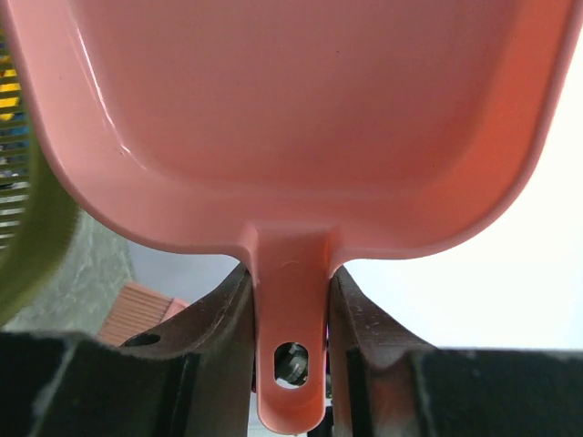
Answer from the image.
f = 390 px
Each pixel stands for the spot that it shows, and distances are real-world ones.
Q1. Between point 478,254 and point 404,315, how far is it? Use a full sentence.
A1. Between point 404,315 and point 478,254, the distance is 239 millimetres.

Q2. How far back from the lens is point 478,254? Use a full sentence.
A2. Measured from the camera, point 478,254 is 940 millimetres away.

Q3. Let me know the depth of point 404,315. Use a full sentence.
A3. The distance between the lens and point 404,315 is 984 millimetres.

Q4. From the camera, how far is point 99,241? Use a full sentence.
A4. The camera is separated from point 99,241 by 798 millimetres.

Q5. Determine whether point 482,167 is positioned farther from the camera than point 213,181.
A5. No.

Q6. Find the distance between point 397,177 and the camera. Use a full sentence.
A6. Point 397,177 is at a depth of 136 millimetres.

